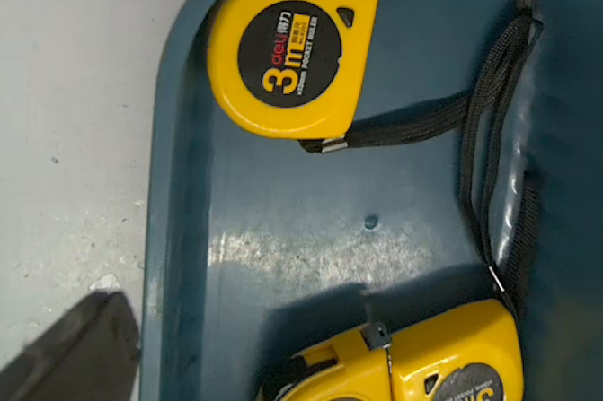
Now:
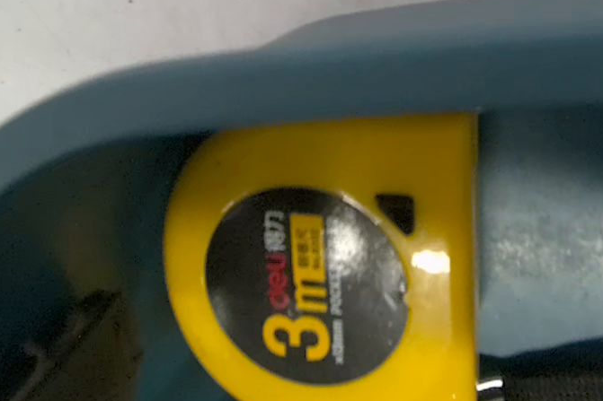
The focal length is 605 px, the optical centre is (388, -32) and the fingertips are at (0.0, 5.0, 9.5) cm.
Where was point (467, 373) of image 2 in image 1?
[353, 107]
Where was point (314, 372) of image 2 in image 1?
[283, 100]
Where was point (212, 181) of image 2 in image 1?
out of view
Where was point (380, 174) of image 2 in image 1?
out of view
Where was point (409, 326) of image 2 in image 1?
[337, 76]
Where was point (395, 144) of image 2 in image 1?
out of view
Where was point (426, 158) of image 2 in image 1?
out of view
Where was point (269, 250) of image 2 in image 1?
[278, 32]
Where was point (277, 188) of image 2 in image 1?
[290, 0]
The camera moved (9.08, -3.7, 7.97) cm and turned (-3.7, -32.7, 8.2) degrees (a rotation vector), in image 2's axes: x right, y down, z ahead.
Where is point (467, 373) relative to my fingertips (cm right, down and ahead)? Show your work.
Match in image 1: (353, 107)
Lens distortion: small
With the camera's turn undone = (353, 107) rotated by (3.7, 32.7, -8.2) degrees = (747, 60)
Disparity in y = 60 - 373 = -313 px
Pixels from centre = 60 - (-32) = 92 px
Depth = (focal length × move down - pixels from centre × move ahead) / disparity = (605 × (-3.7) - 92 × 7.97) / (-313) = (-2238.5 - 733.24) / (-313) = -2971.74 / (-313) = 9.5 cm
Right of the camera ≈ 1.2 cm
Down from the camera ≈ 6.0 cm
From the fingertips = (right, down, depth) - fingertips = (1.2, 6.0, 9.5) - (0.0, 5.0, 9.5) = (1.2, 1.0, 0.0) cm
Would closing now pinch that exact spot? yes
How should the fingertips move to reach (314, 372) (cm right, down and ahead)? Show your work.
Match in image 1: (283, 100)
Lens distortion: small
With the camera's turn undone = (283, 100) rotated by (3.7, 32.7, -8.2) degrees = (660, 55)
Disparity in x = 660 - 314 = 346 px
Pixels from centre = 660 - 388 = 272 px
Depth = (focal length × move right - pixels from centre × move ahead) / disparity = (605 × 9.08 - 272 × 7.97) / 346 = (5493.4 - 2167.84) / 346 = 3325.56 / 346 = 9.6 cm
Right of the camera ≈ -1.2 cm
Down from the camera ≈ 6.0 cm
From the fingertips = (right, down, depth) - fingertips = (-1.2, 6.0, 9.6) - (0.0, 5.0, 9.5) = (-1.2, 1.0, 0.1) cm
Would closing now pinch that exact spot? yes
